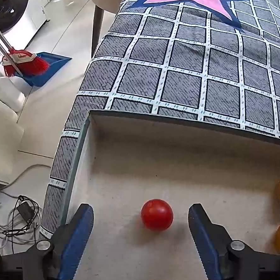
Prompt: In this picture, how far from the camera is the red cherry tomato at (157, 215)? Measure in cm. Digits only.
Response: 11.7

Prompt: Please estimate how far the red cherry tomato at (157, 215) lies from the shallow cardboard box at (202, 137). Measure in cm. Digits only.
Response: 6.1

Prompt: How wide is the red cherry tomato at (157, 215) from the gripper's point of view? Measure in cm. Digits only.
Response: 2.1

